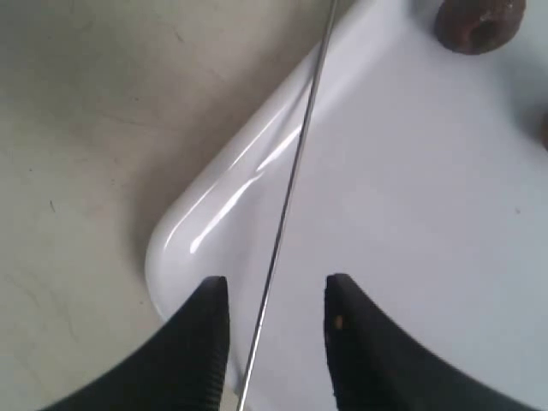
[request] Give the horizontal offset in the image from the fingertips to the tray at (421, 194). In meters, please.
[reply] right 0.053
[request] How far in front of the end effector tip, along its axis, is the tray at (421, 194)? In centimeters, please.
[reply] 4.3
